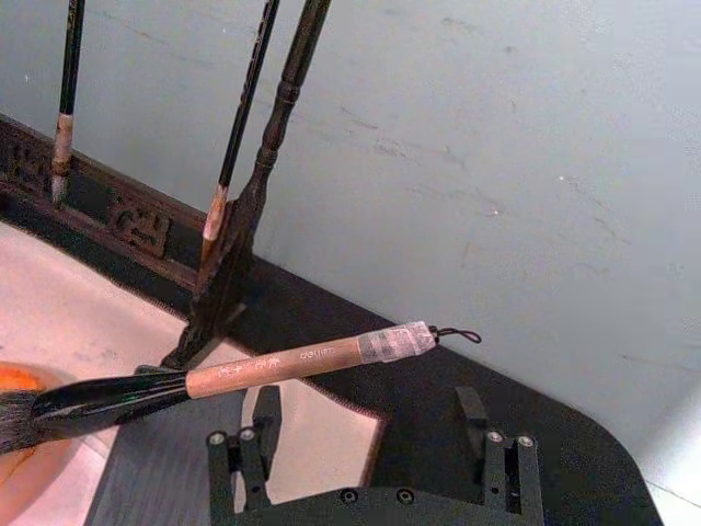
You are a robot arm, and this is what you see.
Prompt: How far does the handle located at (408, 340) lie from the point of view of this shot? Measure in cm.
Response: 18.8 centimeters.

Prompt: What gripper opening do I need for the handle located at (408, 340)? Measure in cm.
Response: 1.3 centimeters.

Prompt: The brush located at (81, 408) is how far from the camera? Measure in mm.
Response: 199 millimeters.

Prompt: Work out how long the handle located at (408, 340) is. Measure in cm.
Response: 11.4 centimeters.

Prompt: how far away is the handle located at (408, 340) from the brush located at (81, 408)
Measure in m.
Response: 0.154 meters.

